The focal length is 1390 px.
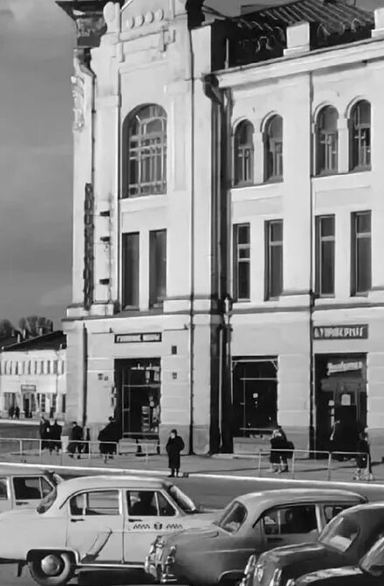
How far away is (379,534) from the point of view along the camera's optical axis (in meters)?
12.5

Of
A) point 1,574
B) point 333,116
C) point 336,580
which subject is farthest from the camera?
point 333,116

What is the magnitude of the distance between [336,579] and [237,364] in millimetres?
12960

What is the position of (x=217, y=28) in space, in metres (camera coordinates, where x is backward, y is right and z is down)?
(-23.83, 0.44, -4.55)

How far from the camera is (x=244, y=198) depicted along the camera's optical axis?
22939 millimetres

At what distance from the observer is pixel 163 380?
22773 mm

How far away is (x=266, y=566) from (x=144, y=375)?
10.5 meters

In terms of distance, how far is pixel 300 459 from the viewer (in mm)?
20550

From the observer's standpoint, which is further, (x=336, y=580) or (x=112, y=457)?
(x=112, y=457)

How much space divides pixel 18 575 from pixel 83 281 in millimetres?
6653

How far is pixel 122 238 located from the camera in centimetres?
2174

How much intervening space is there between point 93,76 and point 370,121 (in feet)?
17.1

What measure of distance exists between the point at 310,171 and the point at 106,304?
14.2ft

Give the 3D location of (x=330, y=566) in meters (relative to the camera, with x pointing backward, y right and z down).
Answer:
(-12.24, 1.23, 2.41)

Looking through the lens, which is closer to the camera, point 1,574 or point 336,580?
point 336,580

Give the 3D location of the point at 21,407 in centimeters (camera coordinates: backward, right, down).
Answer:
(-2109, -258, 173)

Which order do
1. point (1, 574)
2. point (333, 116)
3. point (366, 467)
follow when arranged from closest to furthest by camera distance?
point (1, 574)
point (366, 467)
point (333, 116)

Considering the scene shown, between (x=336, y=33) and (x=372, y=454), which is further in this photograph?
(x=336, y=33)

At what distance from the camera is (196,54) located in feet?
79.7

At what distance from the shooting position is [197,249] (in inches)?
883

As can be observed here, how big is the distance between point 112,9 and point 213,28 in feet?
8.58

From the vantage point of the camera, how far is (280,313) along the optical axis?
23034 mm

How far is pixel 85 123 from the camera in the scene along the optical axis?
21204 millimetres
